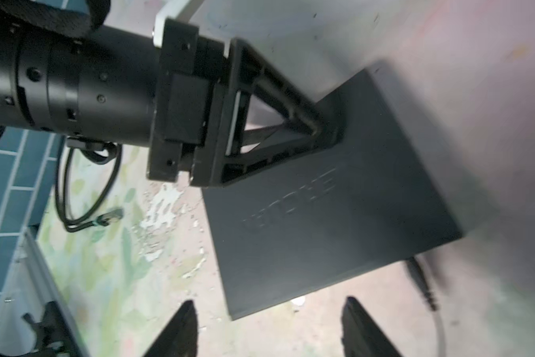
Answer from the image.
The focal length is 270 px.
Lateral offset direction of the black plug relative to the TCP: left or right? Reply in plain English.
Right, as far as I can tell.
Is the gripper going to be short of the switch even after moving 4 cm in the direction it points? (Y/N)
Y
How much further along its pointing direction must the tool tip go to reach the level of the black plug? Reply in plain English.
About 4.1 cm.
lateral delta fingertips to the switch
Reply in plain English.
Should be 4.2 cm right.
